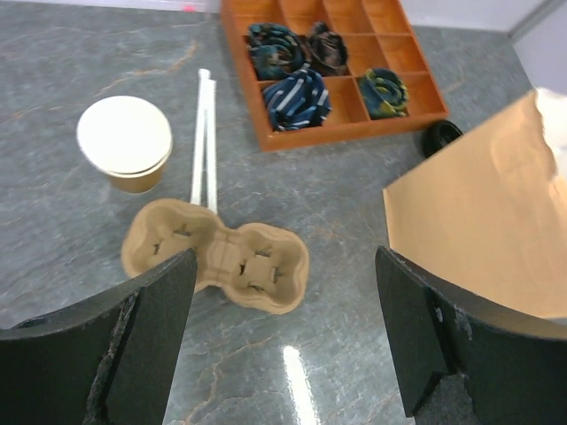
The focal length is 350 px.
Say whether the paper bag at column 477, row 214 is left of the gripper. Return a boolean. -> False
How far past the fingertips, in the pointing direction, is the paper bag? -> 16.4 centimetres.
